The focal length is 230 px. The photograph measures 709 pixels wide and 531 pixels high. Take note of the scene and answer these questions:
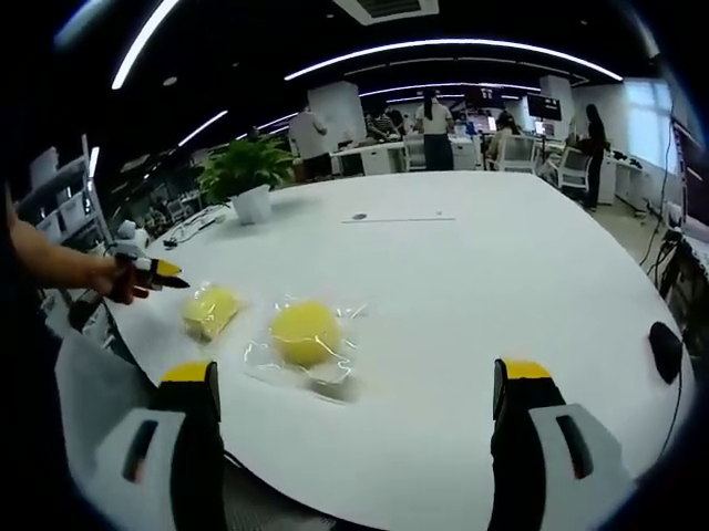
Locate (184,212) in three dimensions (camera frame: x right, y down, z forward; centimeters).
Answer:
(-420.2, -118.5, 448.1)

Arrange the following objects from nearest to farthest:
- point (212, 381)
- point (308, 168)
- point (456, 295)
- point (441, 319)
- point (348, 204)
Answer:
point (212, 381), point (441, 319), point (456, 295), point (348, 204), point (308, 168)

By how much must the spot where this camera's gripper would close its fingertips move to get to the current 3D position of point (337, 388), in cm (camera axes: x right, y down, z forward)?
(-3.1, 7.7, 8.8)

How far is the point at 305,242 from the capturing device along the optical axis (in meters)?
0.555

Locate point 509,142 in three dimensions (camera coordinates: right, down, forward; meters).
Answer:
(1.535, -1.203, 1.752)

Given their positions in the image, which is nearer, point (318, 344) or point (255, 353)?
point (318, 344)

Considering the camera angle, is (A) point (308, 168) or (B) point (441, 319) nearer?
(B) point (441, 319)

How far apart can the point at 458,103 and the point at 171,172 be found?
7619 millimetres

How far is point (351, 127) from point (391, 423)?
566.8 cm

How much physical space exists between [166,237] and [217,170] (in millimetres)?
956

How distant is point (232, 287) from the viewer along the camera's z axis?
1.444ft

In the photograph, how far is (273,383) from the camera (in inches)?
9.07

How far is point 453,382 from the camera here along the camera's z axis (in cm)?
19.3

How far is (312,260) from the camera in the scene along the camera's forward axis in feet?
1.528

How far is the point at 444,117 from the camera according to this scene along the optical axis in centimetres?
218.8

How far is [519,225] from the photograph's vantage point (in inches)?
16.92

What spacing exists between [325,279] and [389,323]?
0.512 ft

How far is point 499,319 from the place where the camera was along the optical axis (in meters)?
0.243

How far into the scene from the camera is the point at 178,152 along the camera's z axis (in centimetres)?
422.0

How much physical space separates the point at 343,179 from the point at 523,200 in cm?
87.2

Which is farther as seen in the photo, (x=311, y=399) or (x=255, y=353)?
(x=255, y=353)

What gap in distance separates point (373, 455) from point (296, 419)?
3.36 inches

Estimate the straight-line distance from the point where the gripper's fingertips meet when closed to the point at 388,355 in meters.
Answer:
0.126

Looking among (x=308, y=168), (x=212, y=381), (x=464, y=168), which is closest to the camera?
(x=212, y=381)

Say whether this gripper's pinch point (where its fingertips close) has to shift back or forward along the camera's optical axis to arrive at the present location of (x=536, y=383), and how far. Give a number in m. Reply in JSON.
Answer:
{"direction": "back", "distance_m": 0.063}

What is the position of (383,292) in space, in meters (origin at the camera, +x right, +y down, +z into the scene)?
(0.040, 0.046, 0.339)

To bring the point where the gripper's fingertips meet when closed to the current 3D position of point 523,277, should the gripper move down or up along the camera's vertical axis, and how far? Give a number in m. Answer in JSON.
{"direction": "up", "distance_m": 0.031}
